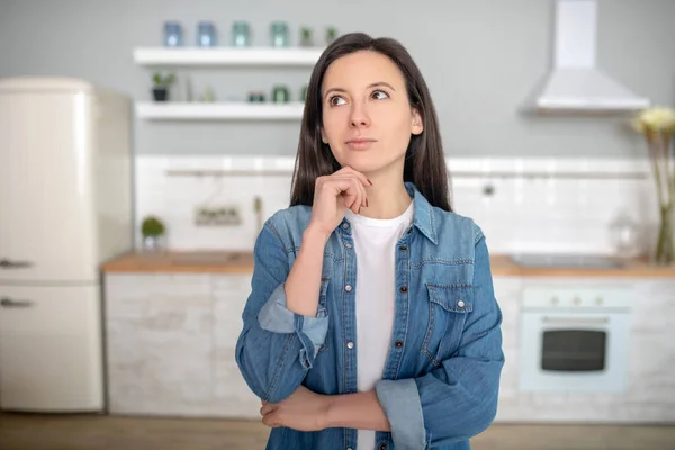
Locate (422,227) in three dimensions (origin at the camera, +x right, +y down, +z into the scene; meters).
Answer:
(0.15, 0.01, 1.08)

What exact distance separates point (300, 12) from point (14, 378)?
8.61ft

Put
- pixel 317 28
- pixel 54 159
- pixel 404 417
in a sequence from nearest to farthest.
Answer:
pixel 404 417 → pixel 54 159 → pixel 317 28

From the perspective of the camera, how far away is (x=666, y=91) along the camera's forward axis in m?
3.63

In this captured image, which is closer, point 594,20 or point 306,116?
point 306,116

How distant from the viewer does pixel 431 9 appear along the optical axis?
11.9 feet

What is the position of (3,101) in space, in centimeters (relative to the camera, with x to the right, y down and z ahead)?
(-171, -63, 306)

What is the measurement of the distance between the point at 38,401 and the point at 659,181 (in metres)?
3.70

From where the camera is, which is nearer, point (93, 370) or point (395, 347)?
point (395, 347)

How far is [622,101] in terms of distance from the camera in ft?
10.6

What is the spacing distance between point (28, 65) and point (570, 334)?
353 centimetres

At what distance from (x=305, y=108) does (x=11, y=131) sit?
99.8 inches

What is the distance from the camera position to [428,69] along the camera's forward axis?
3.65 m

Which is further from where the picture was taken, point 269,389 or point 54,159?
point 54,159

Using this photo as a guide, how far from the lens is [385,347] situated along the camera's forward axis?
1055 mm

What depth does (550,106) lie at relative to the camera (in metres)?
3.27

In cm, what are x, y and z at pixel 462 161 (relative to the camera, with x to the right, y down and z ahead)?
(77, -39, 367)

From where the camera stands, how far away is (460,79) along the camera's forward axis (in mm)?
3662

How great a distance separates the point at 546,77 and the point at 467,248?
2882 mm

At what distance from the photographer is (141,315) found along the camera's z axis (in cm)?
316

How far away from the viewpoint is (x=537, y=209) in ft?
12.1

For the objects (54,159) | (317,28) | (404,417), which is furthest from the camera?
(317,28)

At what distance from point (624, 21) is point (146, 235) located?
3.17 m
